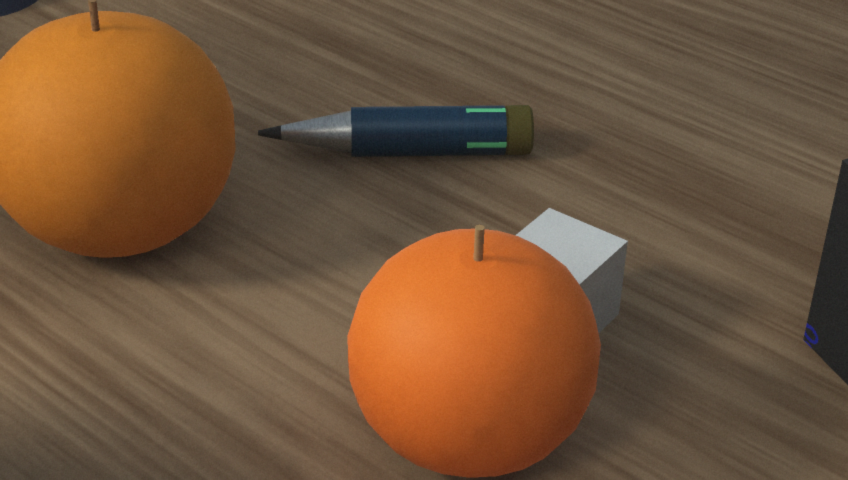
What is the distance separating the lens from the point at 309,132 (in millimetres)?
544

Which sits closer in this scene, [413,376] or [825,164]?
[413,376]

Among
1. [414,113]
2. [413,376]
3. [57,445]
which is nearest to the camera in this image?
[413,376]

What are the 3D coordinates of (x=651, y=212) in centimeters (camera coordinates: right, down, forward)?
(8.0, -1.0, 52.7)

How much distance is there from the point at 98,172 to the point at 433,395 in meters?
0.137

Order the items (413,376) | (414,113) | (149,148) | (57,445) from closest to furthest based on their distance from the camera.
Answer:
(413,376) < (57,445) < (149,148) < (414,113)

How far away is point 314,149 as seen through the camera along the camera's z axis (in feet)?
1.825

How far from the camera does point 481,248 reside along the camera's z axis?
391 millimetres

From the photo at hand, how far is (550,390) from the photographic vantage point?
0.386 meters

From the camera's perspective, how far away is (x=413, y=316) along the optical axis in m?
0.386

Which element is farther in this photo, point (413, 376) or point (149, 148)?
point (149, 148)

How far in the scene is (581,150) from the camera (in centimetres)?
55.9

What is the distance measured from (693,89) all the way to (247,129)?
0.585ft

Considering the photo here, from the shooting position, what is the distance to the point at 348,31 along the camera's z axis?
63.2 centimetres

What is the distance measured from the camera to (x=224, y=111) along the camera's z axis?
1.577 ft

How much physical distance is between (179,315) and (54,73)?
0.085 m

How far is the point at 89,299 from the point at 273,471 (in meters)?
0.101

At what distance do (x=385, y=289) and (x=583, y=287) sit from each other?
7.7 cm

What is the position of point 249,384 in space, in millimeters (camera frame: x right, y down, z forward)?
(-52, 43, 449)

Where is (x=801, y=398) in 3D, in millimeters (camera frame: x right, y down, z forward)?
(113, 48, 449)

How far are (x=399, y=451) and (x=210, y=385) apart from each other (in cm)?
7.4

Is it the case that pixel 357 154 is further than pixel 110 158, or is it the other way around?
pixel 357 154

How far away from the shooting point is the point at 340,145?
544mm
